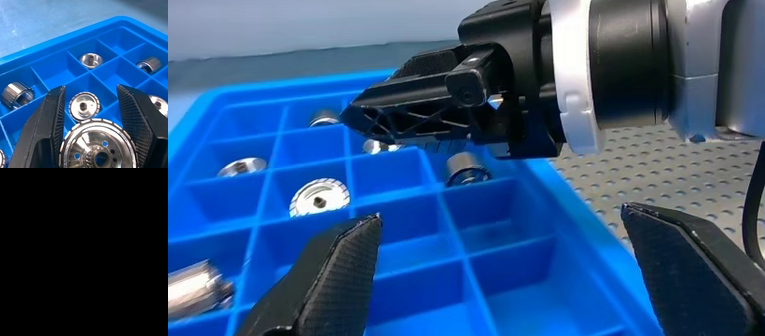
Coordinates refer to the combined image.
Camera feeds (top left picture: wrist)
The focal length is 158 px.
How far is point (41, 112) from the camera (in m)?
0.071
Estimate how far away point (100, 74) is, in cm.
21.4
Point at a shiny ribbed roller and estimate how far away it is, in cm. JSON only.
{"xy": [97, 146], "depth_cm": 7.2}
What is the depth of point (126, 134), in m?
0.074
